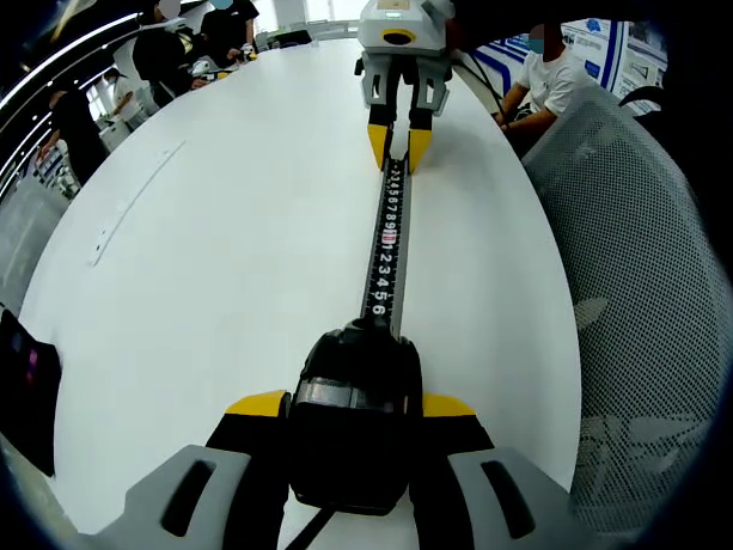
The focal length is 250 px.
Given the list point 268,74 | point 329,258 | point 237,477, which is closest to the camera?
point 237,477

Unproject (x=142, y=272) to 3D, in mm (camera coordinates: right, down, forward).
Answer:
(-247, -5, 199)

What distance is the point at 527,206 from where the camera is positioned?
0.758 ft

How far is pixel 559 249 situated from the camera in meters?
0.222

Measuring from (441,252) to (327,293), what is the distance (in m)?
0.097

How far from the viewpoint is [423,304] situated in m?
0.178

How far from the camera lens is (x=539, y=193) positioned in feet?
0.822

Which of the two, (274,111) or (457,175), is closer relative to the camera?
(457,175)

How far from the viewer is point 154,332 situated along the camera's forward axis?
0.164 meters

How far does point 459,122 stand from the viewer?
0.328 m

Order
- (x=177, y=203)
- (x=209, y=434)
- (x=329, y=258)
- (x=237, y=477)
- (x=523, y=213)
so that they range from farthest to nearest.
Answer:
(x=177, y=203), (x=523, y=213), (x=329, y=258), (x=209, y=434), (x=237, y=477)

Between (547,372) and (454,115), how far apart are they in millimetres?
393

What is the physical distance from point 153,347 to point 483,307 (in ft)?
0.910

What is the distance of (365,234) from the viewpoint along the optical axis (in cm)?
21.0

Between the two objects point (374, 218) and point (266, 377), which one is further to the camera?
point (374, 218)

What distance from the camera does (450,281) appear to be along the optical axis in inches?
7.34

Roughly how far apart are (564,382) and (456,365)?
0.329ft

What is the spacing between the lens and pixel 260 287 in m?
0.186

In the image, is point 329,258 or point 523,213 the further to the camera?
point 523,213

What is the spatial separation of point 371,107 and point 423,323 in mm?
213

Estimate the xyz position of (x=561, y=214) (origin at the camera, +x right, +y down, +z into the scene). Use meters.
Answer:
(0.222, -0.070, 0.219)

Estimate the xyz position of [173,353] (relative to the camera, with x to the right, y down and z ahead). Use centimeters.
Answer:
(-15.7, 6.4, 15.6)
